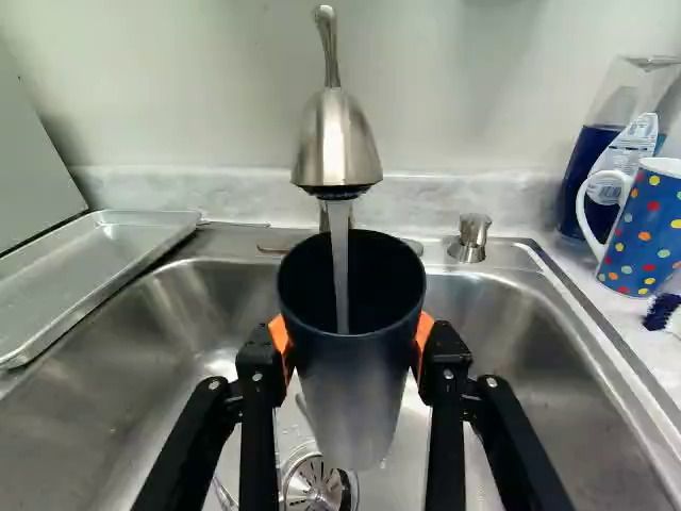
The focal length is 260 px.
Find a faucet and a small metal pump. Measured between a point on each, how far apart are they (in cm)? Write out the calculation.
Faucet: at (338, 149), depth ≈ 13.3 cm
Small metal pump: at (469, 236), depth ≈ 35.2 cm
Difference across the image ≈ 17.2 cm
Depth difference = 35.2 − 13.3 = 21.9 cm
Distance = √(difference across the image² + depth difference²) = √(17.2² + 21.9²) = 27.8 cm
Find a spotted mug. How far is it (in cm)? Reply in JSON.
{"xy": [638, 234], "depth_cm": 26.6}
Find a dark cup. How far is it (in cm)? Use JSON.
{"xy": [356, 374], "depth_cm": 10.6}
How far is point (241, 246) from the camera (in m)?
0.414
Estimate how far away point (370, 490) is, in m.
0.324
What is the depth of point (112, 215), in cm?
48.0
